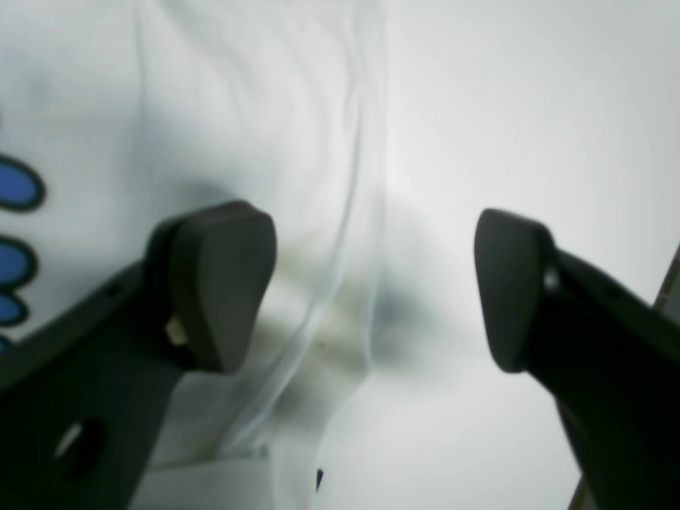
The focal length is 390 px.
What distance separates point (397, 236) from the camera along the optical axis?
20.0 cm

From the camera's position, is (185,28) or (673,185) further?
(673,185)

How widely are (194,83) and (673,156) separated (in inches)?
10.88

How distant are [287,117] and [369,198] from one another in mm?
53

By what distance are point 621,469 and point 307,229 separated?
0.149 metres

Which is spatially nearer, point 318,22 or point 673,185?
point 318,22

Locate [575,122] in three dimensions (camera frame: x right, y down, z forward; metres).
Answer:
(0.132, -0.075, 0.210)

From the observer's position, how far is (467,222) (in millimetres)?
207

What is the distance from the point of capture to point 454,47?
0.618ft

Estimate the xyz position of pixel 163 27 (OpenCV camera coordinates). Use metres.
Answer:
(-0.068, -0.088, 0.154)

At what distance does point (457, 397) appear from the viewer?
227mm

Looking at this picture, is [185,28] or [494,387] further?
[494,387]

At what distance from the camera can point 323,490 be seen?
0.717ft

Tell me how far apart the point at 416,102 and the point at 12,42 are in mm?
161

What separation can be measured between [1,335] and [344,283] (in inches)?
5.67

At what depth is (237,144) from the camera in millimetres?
169

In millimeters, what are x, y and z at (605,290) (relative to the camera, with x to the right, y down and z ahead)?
(47, 6, 66)

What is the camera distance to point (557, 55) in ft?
0.655

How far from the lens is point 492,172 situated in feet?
0.673

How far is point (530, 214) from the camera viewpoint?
21.5cm

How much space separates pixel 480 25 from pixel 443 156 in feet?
0.218
